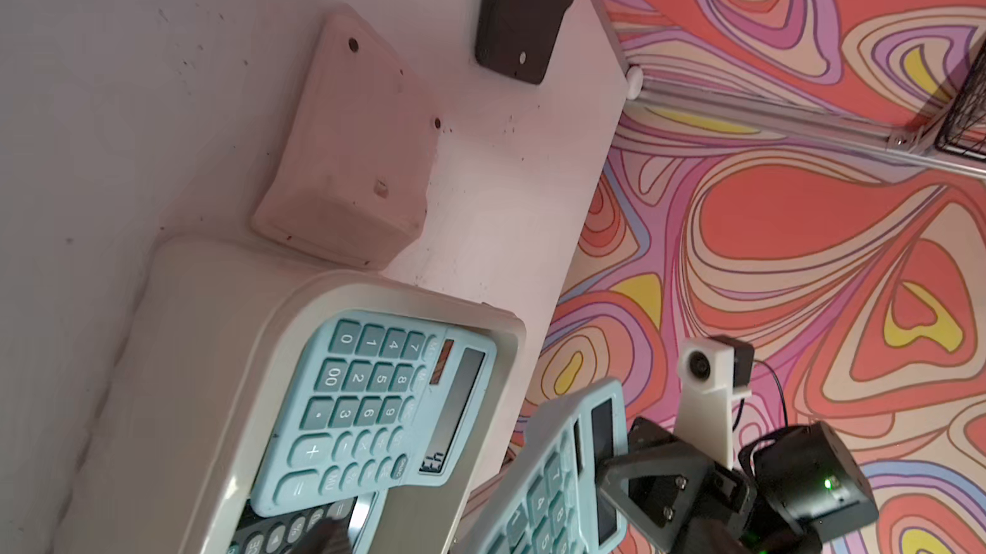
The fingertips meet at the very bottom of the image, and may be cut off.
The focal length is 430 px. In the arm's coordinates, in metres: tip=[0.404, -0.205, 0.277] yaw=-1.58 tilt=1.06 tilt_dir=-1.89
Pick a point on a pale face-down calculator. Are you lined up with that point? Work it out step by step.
Pale face-down calculator: at (354, 143)
Spot straight below the gripper: (49, 218)
Gap right in the image ≈ 0.146 m
Gap up in the image ≈ -0.015 m (measured parallel to the ground, though from here the point appears above the landing spot)
Image right, in the arm's axes = (cos(yaw), sin(yaw)) = (cos(-1.58), sin(-1.58)) = (-0.009, -1.000)
Image up, in the arm's axes = (-sin(yaw), cos(yaw)) = (1.000, -0.009)
Move = gap right * image right + gap up * image up = 0.146 * (-0.009, -1.000) + (-0.015) * (1.000, -0.009) = (-0.016, -0.146) m
New position = tip + move = (0.404, -0.205) + (-0.016, -0.146) = (0.388, -0.351) m
Length of the move = sqrt((-0.016)^2 + (-0.146)^2) = 0.147 m
Lined up (within 0.02 m)? 0.147 >= 0.02, so no
